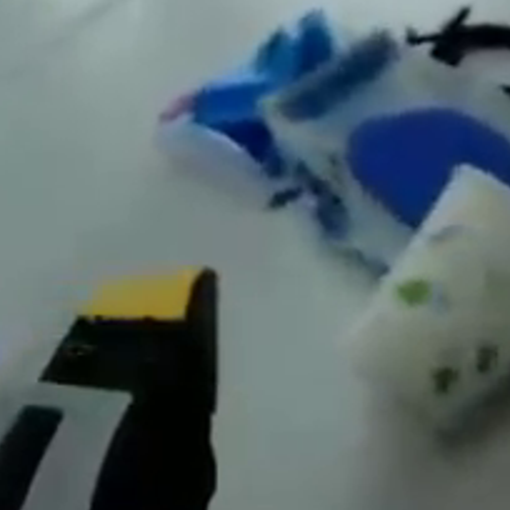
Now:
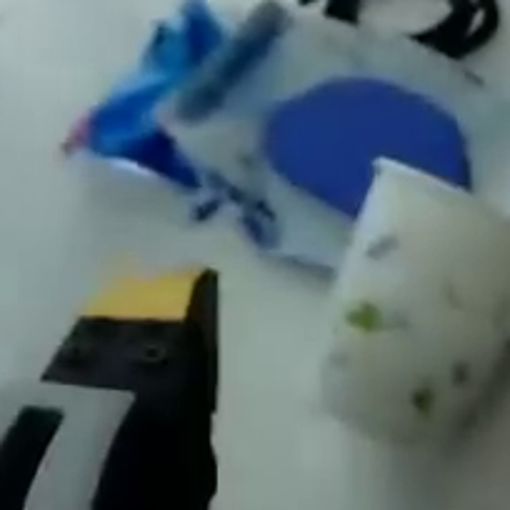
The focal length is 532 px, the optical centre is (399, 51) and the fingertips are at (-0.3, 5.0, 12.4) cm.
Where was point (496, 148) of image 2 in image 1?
out of view
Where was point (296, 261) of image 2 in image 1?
[358, 255]
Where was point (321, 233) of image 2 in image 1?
[384, 238]
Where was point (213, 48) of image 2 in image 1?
[322, 61]
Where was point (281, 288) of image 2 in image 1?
[338, 280]
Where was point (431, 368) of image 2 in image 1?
[459, 351]
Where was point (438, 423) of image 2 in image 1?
[451, 407]
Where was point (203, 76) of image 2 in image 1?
[308, 83]
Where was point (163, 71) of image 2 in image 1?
[271, 72]
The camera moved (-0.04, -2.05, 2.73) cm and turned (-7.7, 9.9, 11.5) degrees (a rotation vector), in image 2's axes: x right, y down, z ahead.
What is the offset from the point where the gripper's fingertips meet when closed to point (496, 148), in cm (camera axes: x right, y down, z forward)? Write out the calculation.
Match in image 1: out of view, so can't triangulate
Depth by eye ≈ 24.7 cm
Right of the camera = (x - centre x) × depth / focal length = (496 - 399) × 24.7 / 532 = 4.5 cm
Down from the camera = (y - centre y) × depth / focal length = (148 - 51) × 24.7 / 532 = 4.5 cm
From the fingertips = (right, down, depth) - fingertips = (4.5, 4.5, 24.7) - (-0.3, 5.0, 12.4) = (4.8, -0.5, 12.3) cm
Between the fingers? no
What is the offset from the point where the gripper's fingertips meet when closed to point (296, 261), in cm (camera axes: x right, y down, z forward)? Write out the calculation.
Match in image 1: (358, 255)
Lens distortion: large, but it has little effect on this depth
Corrected for the turn = (358, 255) rotated by (7.7, -9.9, -11.5) degrees = (302, 193)
Shift in y = 193 - 261 = -68 px
Pixels from centre = 193 - 51 = 142 px
Depth = (focal length × move down - pixels from centre × move ahead) / shift = (532 × (-2.05) - 142 × 2.73) / (-68) = (-1090.6 - 387.66) / (-68) = -1478.26 / (-68) = 21.7 cm
Right of the camera ≈ -4.6 cm
Down from the camera ≈ 9.2 cm
From the fingertips = (right, down, depth) - fingertips = (-4.6, 9.2, 21.7) - (-0.3, 5.0, 12.4) = (-4.3, 4.2, 9.3) cm
Between the fingers? no
